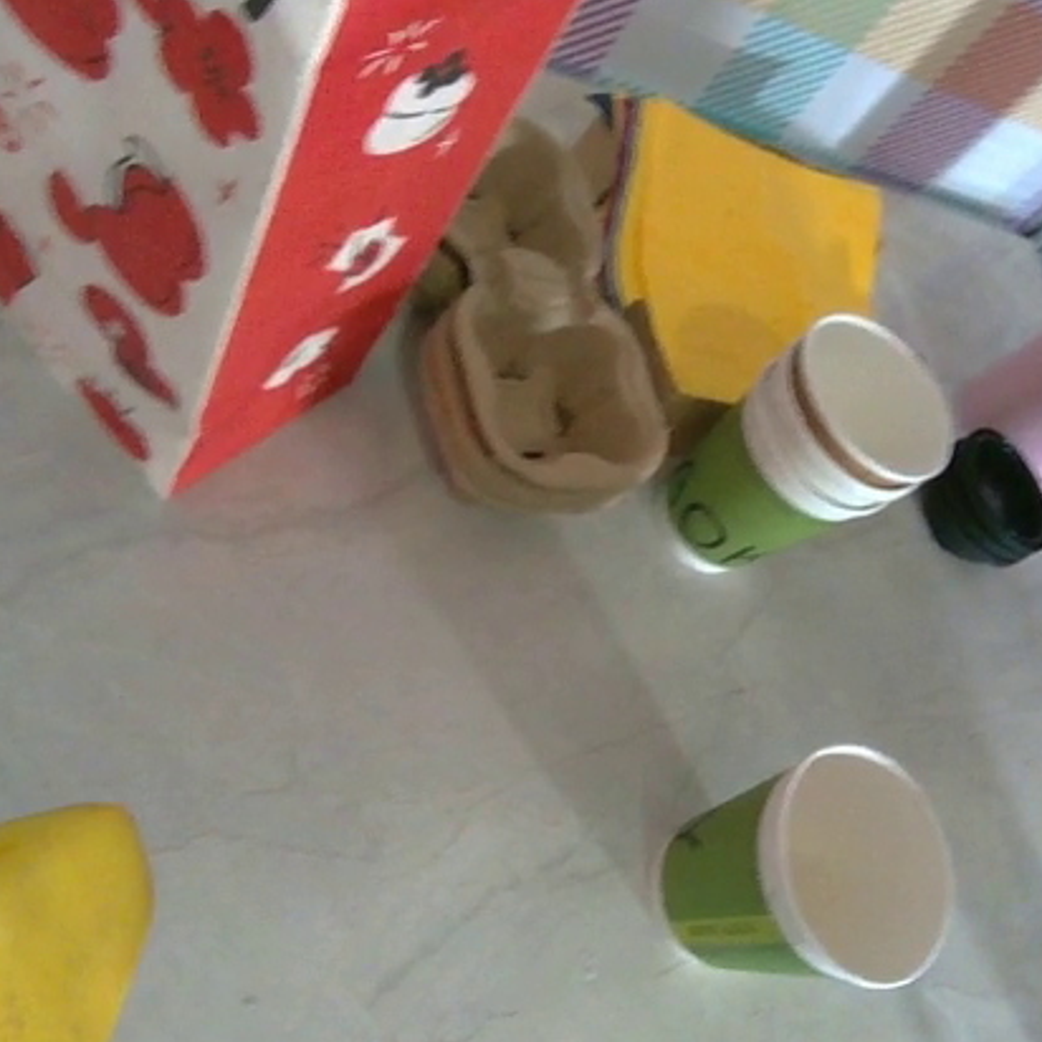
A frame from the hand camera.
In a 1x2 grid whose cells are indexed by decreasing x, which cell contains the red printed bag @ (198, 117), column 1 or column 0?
Column 1

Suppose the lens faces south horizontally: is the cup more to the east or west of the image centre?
West

